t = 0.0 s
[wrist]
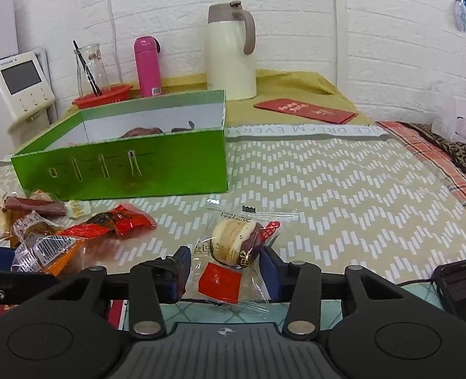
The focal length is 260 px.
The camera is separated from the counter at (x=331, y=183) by 27.2 centimetres.
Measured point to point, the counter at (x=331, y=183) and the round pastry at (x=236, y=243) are 17.4 centimetres apart.
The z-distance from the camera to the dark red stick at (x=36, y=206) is 22.5 centimetres.
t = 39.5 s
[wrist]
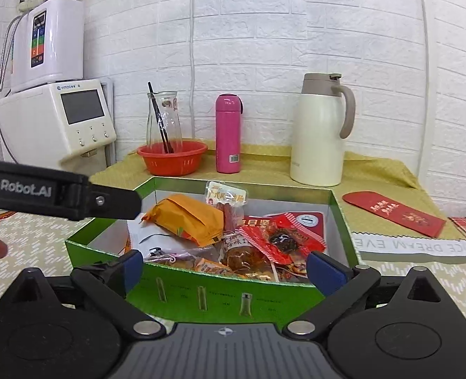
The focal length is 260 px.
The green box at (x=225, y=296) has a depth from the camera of 19.2 centimetres.
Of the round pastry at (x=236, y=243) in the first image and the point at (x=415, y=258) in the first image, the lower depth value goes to the round pastry at (x=236, y=243) in the first image.
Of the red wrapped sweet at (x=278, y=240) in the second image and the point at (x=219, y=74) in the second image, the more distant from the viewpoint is the point at (x=219, y=74) in the second image.
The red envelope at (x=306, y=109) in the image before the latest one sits 51.5 centimetres from the camera.
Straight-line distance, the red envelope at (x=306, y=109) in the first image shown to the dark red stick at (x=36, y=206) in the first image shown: 50.2 centimetres.
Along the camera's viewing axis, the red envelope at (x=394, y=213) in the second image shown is 42.8 centimetres out.
